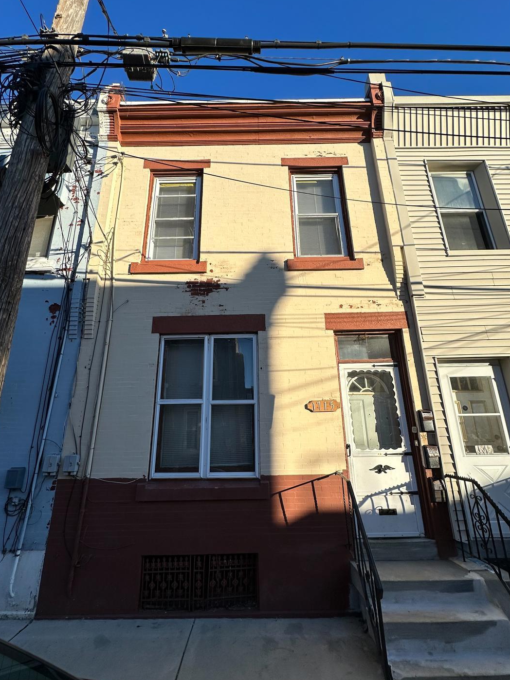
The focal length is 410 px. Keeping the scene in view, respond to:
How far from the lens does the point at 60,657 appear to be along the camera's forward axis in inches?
160

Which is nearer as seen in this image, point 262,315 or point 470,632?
point 470,632

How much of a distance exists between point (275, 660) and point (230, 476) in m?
2.21

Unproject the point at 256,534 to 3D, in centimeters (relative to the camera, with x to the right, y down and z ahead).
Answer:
(1, 254, 532)

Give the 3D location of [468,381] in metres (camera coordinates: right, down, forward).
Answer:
(3.32, 0.65, 6.42)

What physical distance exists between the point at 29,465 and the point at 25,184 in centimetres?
376

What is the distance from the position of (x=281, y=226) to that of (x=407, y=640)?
19.6 ft

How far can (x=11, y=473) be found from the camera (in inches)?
217

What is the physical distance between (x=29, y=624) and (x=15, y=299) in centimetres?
400

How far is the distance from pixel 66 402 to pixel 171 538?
2.46m

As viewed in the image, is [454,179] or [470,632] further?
[454,179]

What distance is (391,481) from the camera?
19.0 feet

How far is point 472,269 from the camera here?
6.93 meters

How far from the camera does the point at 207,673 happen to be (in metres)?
3.73

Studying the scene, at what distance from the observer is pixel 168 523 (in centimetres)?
536

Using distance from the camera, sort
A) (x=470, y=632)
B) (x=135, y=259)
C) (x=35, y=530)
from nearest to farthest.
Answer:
(x=470, y=632) < (x=35, y=530) < (x=135, y=259)

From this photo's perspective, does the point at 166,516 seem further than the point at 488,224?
No

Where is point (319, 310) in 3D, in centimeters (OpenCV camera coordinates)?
(103, -46, 657)

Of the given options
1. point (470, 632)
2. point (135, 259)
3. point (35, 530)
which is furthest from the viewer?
point (135, 259)

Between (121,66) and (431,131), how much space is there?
18.6 feet

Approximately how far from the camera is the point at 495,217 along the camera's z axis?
755cm

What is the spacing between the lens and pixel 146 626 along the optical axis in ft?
15.5

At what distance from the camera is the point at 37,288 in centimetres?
669
